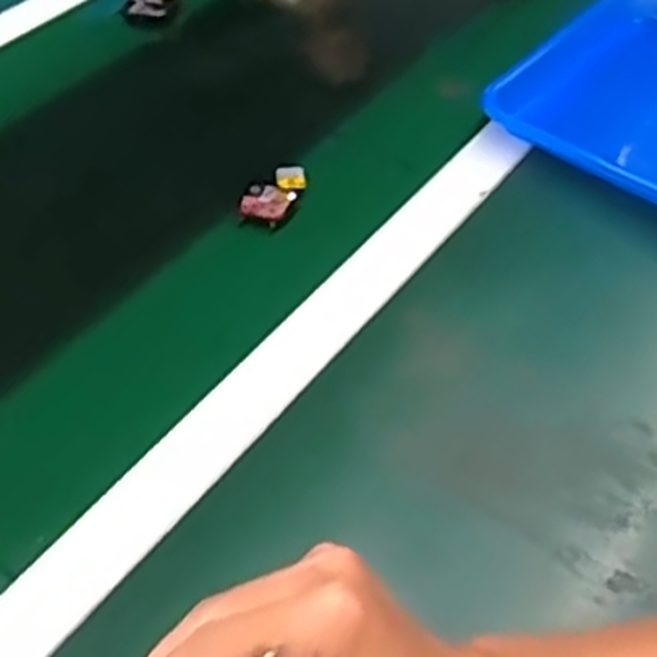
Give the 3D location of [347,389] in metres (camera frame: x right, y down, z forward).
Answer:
(0.011, 0.033, 0.537)

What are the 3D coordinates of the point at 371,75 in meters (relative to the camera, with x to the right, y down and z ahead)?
(0.105, -0.618, 2.209)

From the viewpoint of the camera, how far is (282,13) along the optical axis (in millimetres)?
1932

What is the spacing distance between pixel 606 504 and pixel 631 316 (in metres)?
0.137

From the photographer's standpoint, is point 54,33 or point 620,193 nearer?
point 620,193

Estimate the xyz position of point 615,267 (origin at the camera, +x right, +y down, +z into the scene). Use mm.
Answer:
(191, -40, 607)

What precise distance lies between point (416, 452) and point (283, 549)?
3.32 inches

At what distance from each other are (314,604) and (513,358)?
0.771ft

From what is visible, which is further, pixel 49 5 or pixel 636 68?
pixel 49 5

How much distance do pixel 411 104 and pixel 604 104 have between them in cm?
14.4

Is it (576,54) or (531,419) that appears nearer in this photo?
(531,419)

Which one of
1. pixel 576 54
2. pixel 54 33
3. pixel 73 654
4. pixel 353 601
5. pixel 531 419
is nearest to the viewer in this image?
pixel 353 601

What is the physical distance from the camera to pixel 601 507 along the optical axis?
49.1cm

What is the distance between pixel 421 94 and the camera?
2.321 ft

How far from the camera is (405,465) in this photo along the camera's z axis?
503 mm

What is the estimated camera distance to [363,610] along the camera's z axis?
36.2cm

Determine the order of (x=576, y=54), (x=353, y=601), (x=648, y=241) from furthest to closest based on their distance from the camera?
1. (x=576, y=54)
2. (x=648, y=241)
3. (x=353, y=601)

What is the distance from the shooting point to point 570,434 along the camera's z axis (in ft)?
1.689

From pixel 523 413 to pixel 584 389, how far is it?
4.1cm

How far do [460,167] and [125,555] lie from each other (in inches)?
13.80

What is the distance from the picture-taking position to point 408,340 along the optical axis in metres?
0.552

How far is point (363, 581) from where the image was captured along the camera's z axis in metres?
0.380

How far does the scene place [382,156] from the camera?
664mm
